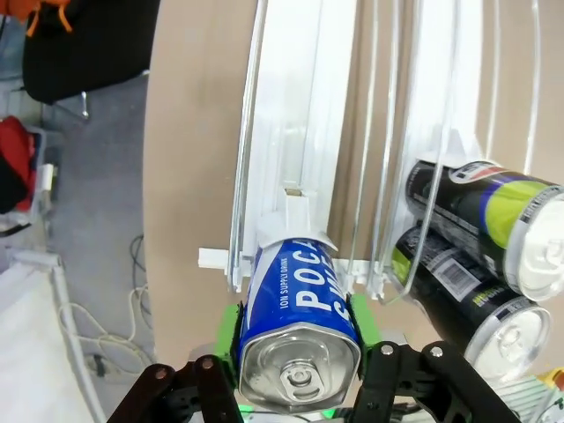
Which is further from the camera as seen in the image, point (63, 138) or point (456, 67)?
point (63, 138)

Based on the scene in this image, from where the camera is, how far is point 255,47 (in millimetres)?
213

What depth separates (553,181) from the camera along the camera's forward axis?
251 mm

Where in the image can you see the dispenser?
(304, 132)

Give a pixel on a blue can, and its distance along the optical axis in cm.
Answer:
(299,304), 11.5 cm

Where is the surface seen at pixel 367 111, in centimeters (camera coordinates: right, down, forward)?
(6.4, -8.0, 22.9)

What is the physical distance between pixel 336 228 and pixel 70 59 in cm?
79.2

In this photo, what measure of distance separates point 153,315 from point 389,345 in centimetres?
24.4

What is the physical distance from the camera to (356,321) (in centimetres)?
11.9

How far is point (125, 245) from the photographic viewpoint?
1.187 m

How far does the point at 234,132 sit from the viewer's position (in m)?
0.233

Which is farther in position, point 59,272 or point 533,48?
point 59,272

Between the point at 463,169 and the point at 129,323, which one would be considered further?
the point at 129,323

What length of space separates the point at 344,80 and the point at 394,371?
199 mm

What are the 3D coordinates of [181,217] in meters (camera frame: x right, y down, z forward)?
(-0.082, 0.001, 0.251)

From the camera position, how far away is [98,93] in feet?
3.393

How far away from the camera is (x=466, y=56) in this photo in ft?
0.702

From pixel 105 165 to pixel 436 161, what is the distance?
1.213m

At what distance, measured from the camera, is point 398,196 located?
9.58 inches
